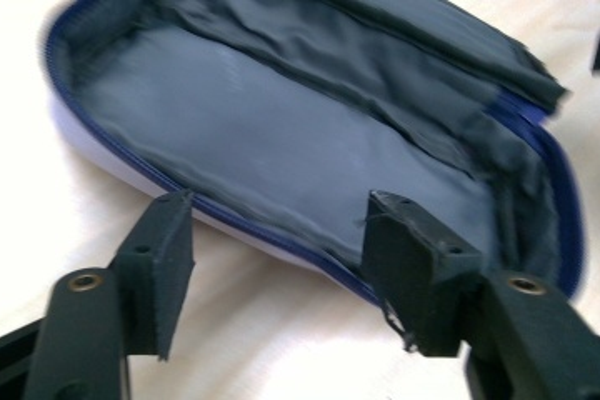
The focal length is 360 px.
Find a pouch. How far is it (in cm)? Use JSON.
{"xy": [285, 105], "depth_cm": 19.4}
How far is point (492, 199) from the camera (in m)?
0.195
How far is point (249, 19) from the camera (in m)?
0.204
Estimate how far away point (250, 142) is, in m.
0.181
